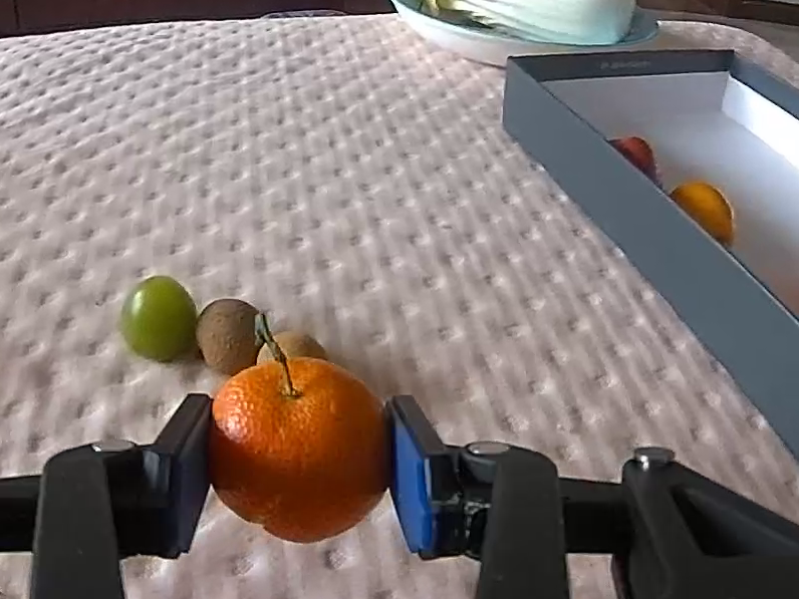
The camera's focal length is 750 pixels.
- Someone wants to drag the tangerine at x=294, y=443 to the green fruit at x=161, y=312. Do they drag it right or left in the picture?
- Left
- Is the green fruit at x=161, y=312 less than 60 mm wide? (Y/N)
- Y
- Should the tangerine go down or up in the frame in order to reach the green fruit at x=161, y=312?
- Up
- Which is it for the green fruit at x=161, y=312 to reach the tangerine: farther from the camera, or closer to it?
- Closer
